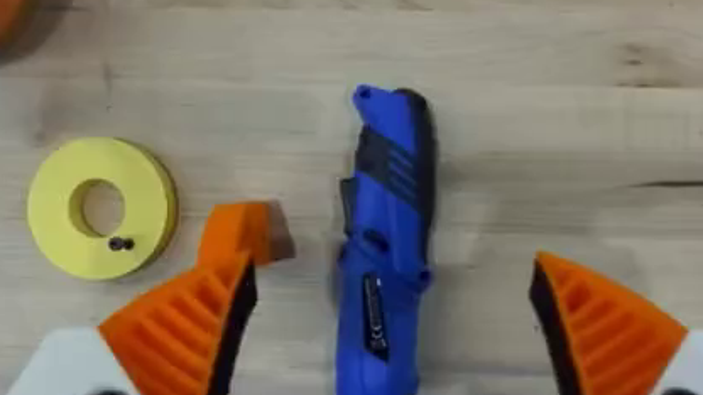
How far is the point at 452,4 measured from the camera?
1.261 feet

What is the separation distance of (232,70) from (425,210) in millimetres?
152

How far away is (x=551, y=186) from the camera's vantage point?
1.236 feet

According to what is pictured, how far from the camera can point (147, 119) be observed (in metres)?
0.40

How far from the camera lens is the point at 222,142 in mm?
396

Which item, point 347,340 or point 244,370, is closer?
point 347,340

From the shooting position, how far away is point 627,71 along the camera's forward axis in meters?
0.37

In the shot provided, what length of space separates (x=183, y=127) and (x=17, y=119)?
0.355 ft

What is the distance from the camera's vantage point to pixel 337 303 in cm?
38.8

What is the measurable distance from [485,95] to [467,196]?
0.06 meters

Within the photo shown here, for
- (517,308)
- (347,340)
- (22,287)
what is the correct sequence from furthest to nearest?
(22,287) > (517,308) > (347,340)

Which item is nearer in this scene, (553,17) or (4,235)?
(553,17)

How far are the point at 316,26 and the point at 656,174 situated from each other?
22.8 cm

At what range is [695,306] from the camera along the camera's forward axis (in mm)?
367

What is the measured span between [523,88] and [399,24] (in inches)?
3.37

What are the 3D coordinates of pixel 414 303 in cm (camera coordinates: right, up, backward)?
(3.6, -6.1, -35.2)

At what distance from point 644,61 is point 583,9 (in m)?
0.05

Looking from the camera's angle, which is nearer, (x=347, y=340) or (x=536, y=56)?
(x=347, y=340)

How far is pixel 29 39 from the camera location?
0.41 metres

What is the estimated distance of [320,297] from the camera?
15.31 inches

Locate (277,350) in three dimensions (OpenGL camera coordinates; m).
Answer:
(-0.047, -0.097, -0.391)

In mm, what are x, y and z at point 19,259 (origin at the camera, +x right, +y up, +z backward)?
(-214, -40, -407)

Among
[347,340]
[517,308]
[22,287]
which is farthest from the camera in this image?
[22,287]
